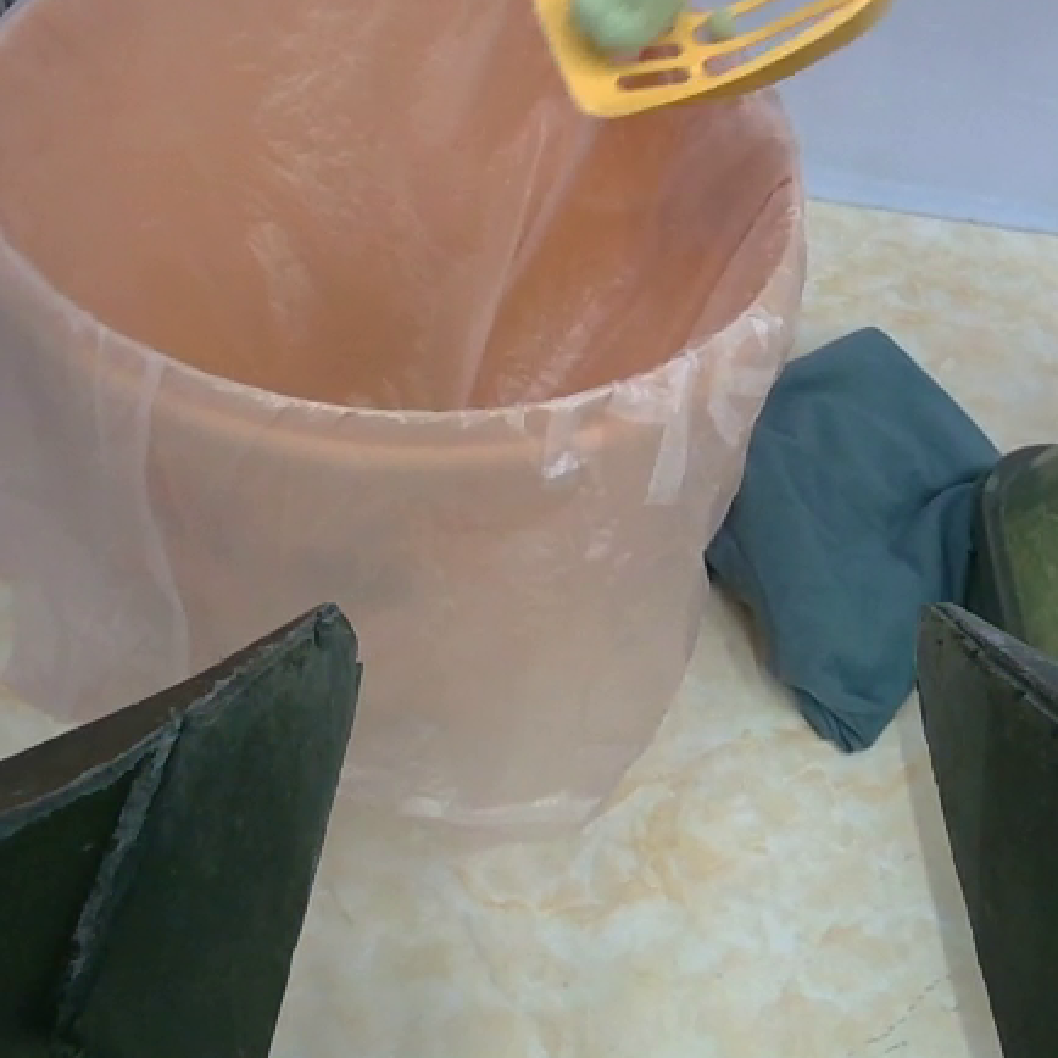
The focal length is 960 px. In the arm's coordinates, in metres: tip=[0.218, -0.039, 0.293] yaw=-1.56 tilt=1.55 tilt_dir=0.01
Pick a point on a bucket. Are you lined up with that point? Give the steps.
Bucket: pixel (327, 408)
Spot straight below the gripper: (507, 1001)
Error right in the picture ≈ -0.063 m
Error up in the picture ≈ 0.067 m
Picture right, in the arm's axes = (cos(yaw), sin(yaw)) = (cos(-1.56), sin(-1.56)) = (0.011, -1.000)
Picture up, in the arm's axes = (-sin(yaw), cos(yaw)) = (1.000, 0.011)
Move = error right × picture right + error up × picture up = -0.063 × (0.011, -1.000) + 0.067 × (1.000, 0.011) = (0.066, 0.064) m
Goal = tip + move = (0.218, -0.039) + (0.066, 0.064) = (0.284, 0.025) m
Distance to move = √(0.066² + 0.064²) = 0.092 m
Lined up (within 0.02 m)? 0.092 ≥ 0.02, so no
